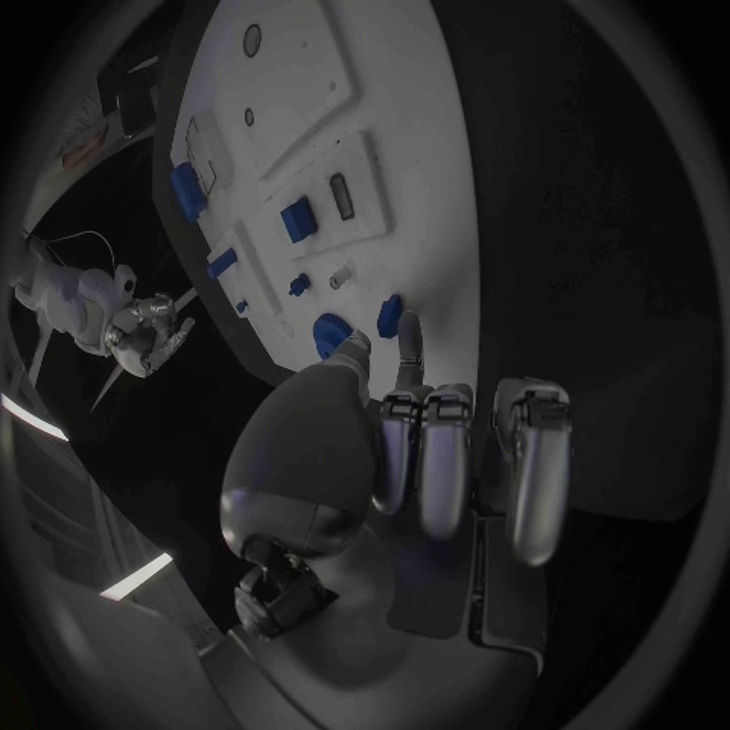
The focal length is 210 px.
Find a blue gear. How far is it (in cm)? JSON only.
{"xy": [327, 330], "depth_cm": 20.9}
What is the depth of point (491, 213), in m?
0.09
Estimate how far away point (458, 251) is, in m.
0.11
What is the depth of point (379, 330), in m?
0.14
